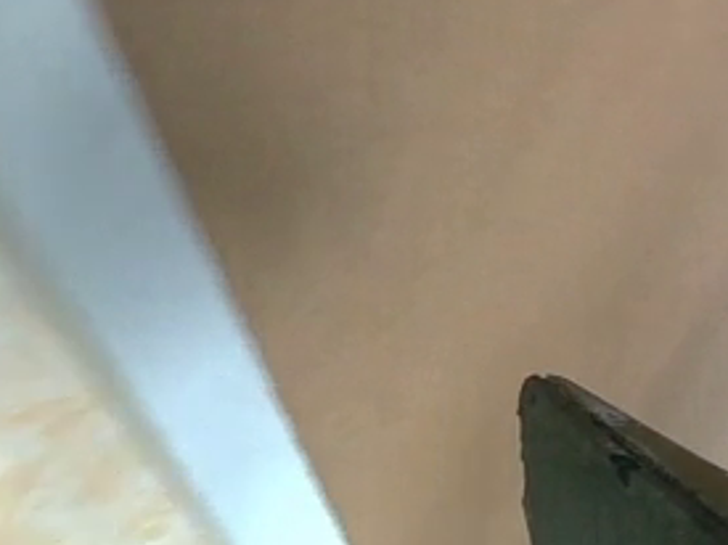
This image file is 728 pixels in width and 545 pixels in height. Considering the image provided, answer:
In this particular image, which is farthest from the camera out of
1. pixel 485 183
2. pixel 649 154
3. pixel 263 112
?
pixel 649 154

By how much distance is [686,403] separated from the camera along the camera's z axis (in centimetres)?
41.0

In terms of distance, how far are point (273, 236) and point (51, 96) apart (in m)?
0.057

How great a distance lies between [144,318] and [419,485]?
0.126m

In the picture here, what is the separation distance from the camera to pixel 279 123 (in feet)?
0.570

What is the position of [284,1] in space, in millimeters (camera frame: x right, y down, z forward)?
(-12, -38, 161)

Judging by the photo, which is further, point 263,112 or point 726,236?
point 726,236

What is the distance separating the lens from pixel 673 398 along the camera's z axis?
0.395 meters

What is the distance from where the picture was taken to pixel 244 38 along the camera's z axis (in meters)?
0.159

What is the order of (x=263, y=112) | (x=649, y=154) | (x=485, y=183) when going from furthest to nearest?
(x=649, y=154), (x=485, y=183), (x=263, y=112)

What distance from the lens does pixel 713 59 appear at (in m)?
0.275

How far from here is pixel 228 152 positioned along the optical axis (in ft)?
0.554

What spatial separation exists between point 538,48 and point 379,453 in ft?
0.316

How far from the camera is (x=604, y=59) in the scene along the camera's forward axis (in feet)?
0.778

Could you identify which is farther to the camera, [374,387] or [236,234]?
[374,387]

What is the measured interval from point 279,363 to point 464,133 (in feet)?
0.177

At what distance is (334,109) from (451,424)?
11.7 centimetres

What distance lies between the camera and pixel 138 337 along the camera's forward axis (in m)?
0.176

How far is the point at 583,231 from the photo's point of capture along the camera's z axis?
274mm

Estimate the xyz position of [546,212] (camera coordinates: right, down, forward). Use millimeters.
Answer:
(38, -13, 254)

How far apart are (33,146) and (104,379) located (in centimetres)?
4.9

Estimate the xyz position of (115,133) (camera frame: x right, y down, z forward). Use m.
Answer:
(-0.034, -0.019, 0.150)
